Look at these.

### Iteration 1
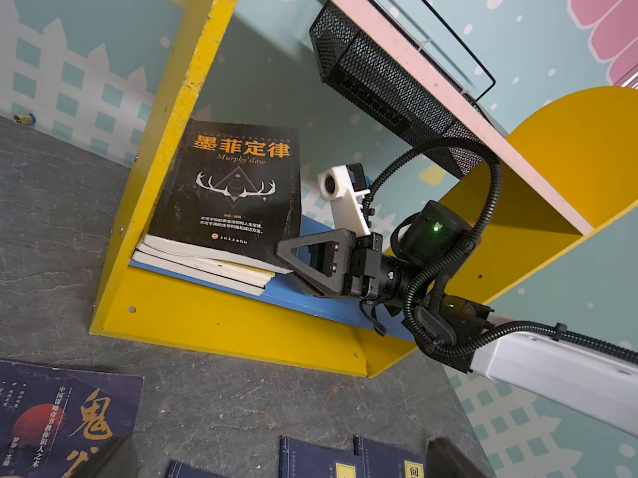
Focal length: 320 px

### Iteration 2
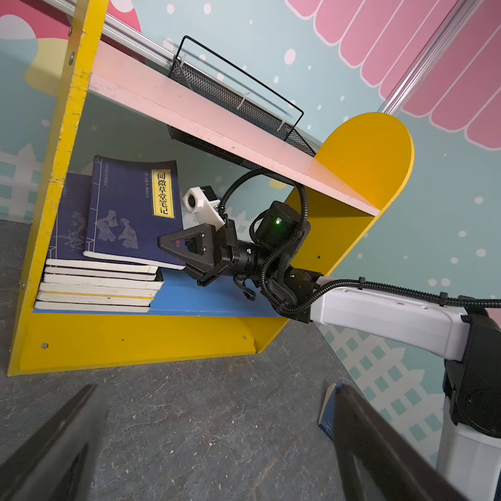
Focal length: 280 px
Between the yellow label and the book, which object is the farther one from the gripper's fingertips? The yellow label
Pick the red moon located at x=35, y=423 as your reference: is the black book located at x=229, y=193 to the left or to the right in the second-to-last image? Right
